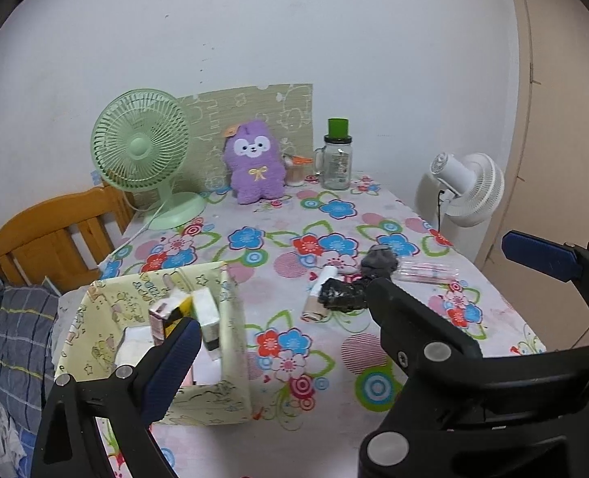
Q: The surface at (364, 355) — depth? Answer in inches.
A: 10.6 inches
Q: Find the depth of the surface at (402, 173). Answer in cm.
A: 84.9 centimetres
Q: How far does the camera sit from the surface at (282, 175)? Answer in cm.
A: 62.3 centimetres
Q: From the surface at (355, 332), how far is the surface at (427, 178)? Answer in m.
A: 0.832 metres
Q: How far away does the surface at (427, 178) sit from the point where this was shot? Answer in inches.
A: 35.0 inches
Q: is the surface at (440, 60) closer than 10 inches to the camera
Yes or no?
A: no
